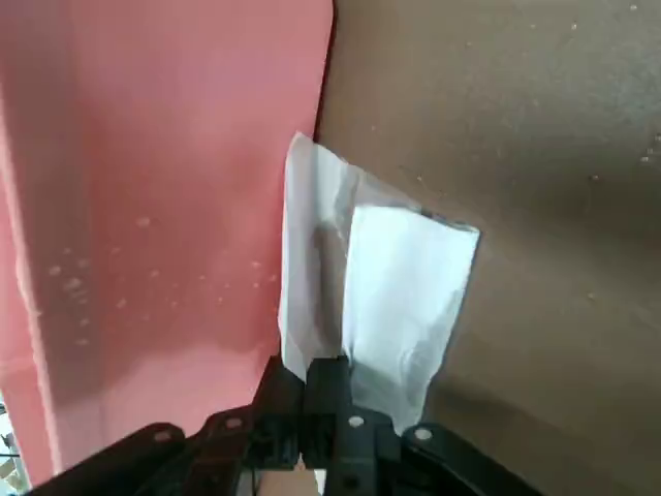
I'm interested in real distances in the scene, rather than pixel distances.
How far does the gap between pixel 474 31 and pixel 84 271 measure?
12.5 cm

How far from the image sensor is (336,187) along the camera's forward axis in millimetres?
155

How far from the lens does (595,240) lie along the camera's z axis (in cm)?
9.9

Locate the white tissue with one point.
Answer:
(382, 300)

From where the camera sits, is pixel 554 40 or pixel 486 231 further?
pixel 486 231

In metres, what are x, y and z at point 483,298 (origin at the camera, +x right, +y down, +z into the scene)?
(0.046, 0.014, 0.123)

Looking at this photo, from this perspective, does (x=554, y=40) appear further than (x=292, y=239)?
No

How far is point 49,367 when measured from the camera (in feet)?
0.35

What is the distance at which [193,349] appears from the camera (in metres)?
0.15

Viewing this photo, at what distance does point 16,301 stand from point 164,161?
0.29 metres

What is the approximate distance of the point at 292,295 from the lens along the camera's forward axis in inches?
6.46

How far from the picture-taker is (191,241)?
13.0cm

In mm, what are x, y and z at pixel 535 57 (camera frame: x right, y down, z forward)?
(52, -50, 101)

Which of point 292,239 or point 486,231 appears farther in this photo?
point 292,239

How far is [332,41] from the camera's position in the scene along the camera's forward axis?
146 millimetres

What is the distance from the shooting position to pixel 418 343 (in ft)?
0.47

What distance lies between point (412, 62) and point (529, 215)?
0.06 meters

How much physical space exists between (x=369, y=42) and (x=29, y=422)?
13.67 inches
